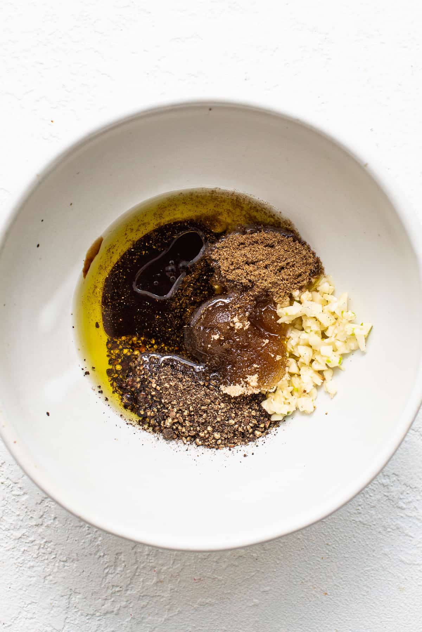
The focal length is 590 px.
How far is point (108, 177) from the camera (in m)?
0.217
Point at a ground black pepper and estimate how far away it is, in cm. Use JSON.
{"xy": [190, 405], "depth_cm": 22.7}
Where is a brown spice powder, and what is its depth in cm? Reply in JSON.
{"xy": [265, 263], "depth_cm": 22.2}
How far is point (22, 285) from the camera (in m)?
0.211
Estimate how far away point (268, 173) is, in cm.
22.1
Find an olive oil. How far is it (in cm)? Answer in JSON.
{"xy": [112, 256], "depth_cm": 23.7}
